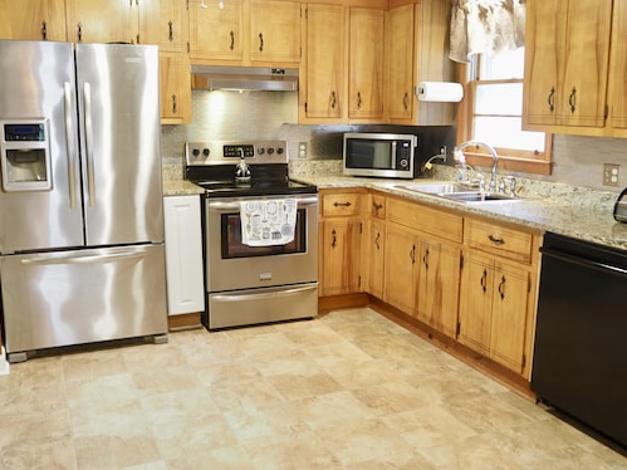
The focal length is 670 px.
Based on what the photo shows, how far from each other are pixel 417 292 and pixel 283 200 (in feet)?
3.44

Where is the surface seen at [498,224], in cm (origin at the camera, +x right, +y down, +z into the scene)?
(95, -5, 343)

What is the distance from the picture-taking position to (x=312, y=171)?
5212mm

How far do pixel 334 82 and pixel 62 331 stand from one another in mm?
2515

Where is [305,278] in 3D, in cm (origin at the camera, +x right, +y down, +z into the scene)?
(-5, 30, 459)

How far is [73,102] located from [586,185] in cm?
289

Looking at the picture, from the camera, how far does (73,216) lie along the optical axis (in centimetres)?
388

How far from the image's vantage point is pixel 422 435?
300cm

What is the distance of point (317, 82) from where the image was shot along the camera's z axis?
15.9ft

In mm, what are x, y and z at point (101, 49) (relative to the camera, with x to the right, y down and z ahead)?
(-1187, -1037, 3783)

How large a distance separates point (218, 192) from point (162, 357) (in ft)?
3.48

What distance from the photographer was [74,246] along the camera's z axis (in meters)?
3.93

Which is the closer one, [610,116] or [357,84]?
[610,116]

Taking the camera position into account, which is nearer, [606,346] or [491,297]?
[606,346]

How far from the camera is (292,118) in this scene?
16.5 feet

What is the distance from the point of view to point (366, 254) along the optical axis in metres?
4.78

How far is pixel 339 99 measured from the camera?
194 inches

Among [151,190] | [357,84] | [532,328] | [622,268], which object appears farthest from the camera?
[357,84]

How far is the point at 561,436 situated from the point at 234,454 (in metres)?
1.45

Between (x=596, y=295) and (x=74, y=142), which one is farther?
(x=74, y=142)

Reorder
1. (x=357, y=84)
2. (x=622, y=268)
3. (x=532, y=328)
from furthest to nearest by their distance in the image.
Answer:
(x=357, y=84) > (x=532, y=328) > (x=622, y=268)

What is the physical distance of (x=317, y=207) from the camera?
4.53m

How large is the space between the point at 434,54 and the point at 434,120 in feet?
1.49
